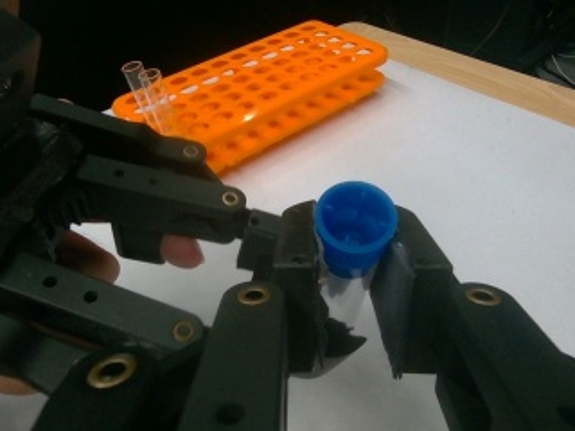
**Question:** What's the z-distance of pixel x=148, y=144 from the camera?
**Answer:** 0.137 m

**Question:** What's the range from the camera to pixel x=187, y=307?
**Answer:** 0.255 m

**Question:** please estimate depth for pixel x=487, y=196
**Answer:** 0.284 m

